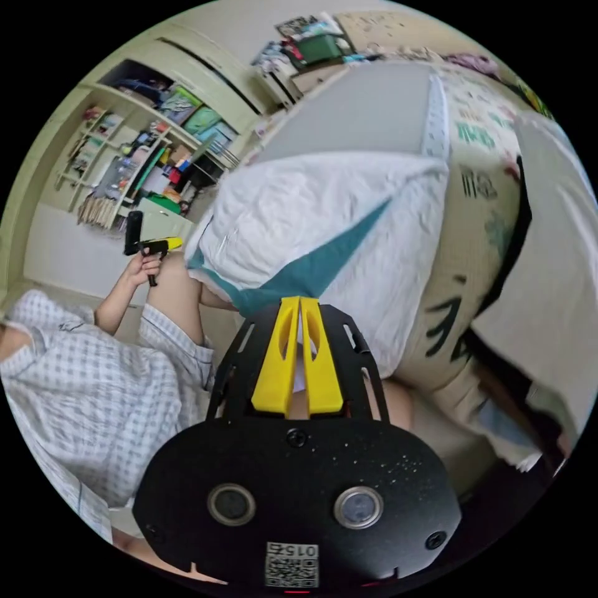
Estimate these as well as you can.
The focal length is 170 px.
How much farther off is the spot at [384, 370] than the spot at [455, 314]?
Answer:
58 mm
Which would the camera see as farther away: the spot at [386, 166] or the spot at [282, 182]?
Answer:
the spot at [282, 182]
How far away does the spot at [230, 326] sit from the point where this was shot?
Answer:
1147 mm
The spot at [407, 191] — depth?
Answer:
212 mm
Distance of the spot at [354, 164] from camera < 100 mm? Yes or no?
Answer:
no
